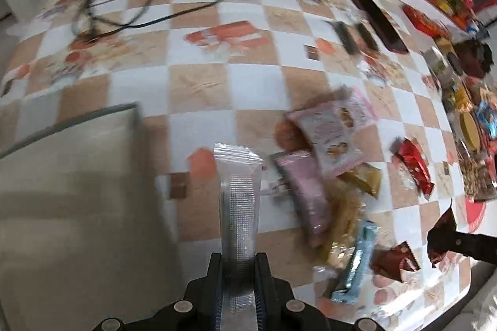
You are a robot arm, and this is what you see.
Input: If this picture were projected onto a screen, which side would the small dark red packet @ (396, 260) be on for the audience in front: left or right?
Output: right
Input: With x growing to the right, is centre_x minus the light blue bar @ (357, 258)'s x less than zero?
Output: yes
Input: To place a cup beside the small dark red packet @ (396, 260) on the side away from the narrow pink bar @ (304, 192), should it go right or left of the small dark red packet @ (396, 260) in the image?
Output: right
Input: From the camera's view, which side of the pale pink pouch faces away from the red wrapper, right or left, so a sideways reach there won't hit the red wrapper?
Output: left
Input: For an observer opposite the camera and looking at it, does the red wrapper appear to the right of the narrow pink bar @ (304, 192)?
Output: no
